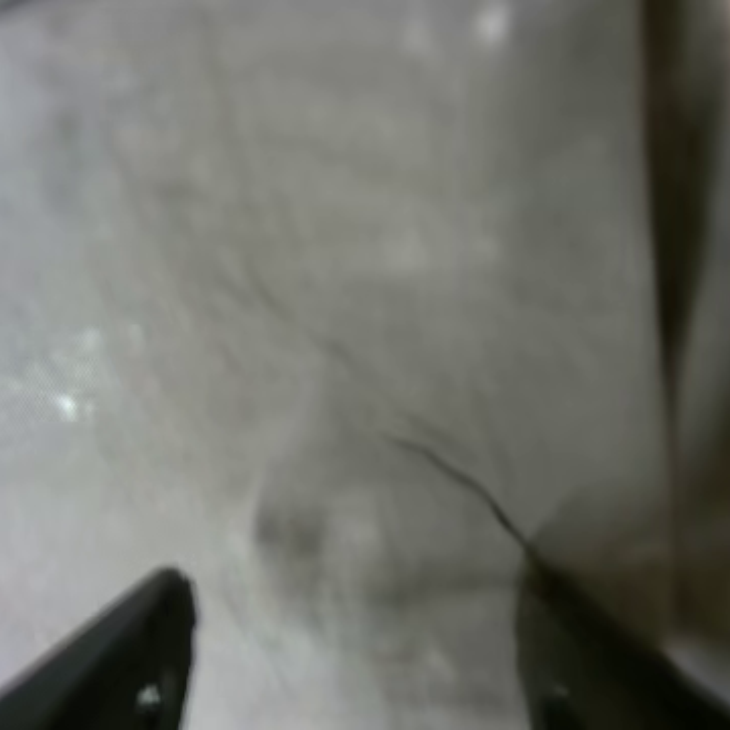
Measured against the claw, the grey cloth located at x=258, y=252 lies left.
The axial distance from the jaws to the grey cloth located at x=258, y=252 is 3.5cm.
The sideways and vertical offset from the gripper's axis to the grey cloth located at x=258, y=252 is 1.6cm to the left and 4.2cm up.
